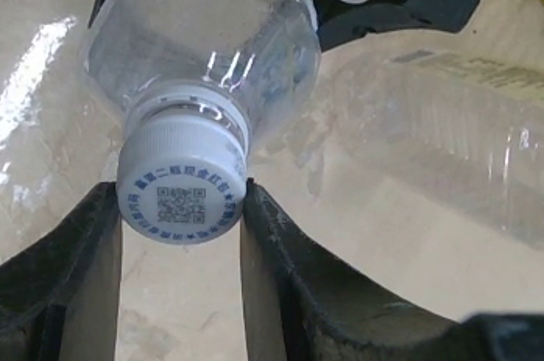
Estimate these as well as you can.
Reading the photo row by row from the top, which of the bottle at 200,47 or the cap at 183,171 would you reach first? The bottle
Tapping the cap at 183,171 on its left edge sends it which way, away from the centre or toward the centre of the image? Toward the centre
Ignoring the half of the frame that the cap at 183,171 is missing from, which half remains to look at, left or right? Left
